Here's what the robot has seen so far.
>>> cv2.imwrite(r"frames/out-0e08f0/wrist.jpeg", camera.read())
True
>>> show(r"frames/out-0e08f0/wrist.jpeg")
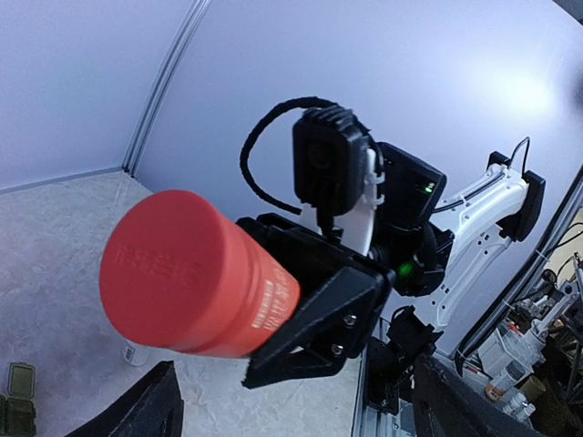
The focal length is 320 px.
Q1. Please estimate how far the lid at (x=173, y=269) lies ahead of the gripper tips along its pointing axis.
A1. 0.6 centimeters ahead.

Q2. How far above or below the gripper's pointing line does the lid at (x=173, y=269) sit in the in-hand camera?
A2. 3.9 centimeters up in the tool frame.

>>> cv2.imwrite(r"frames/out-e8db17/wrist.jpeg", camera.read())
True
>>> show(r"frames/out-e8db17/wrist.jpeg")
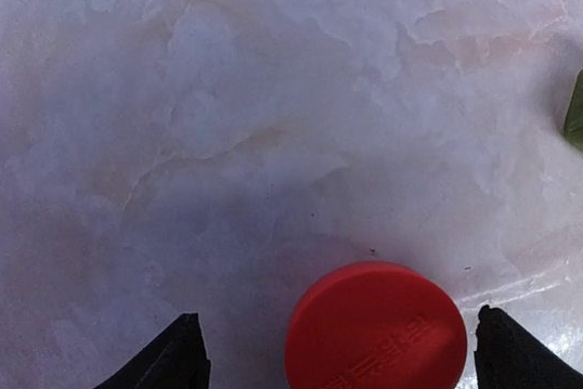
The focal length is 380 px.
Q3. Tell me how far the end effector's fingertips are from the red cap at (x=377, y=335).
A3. Approximately 1.1 centimeters.

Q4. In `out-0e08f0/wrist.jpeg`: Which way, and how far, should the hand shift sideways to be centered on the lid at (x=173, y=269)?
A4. 3.3 centimeters to the left.

